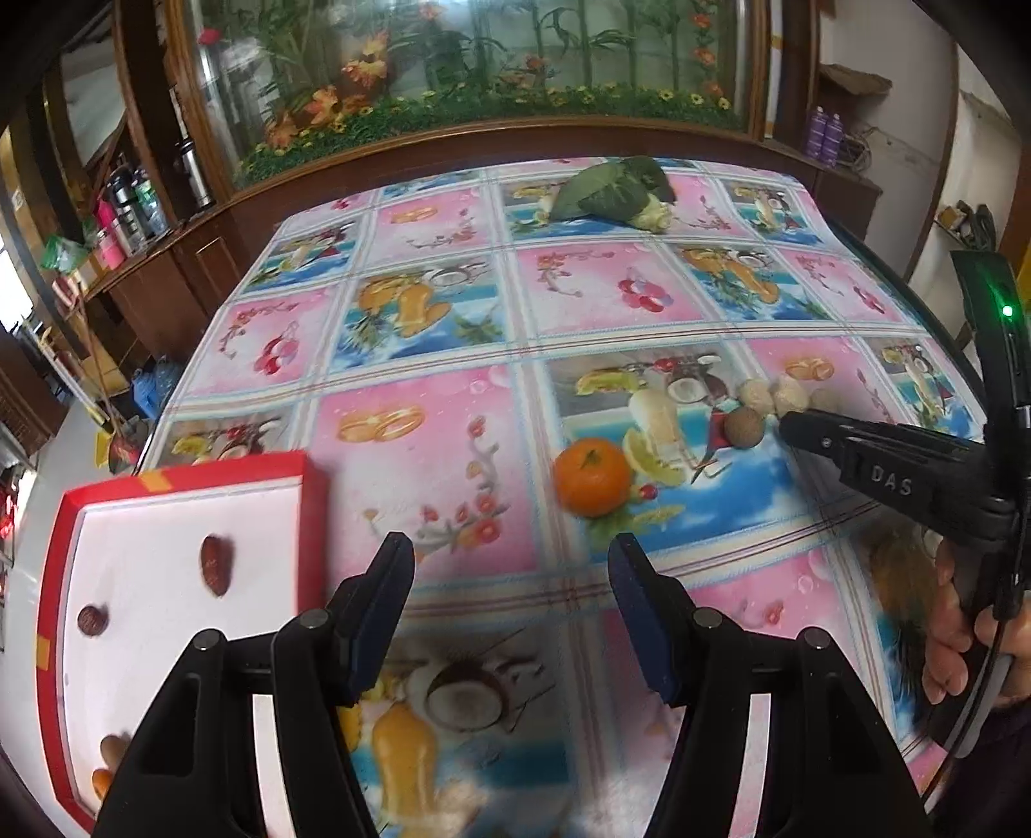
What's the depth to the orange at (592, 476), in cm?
16.3 cm
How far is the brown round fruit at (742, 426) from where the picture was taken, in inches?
7.2 in
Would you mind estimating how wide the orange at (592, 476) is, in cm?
3.4 cm
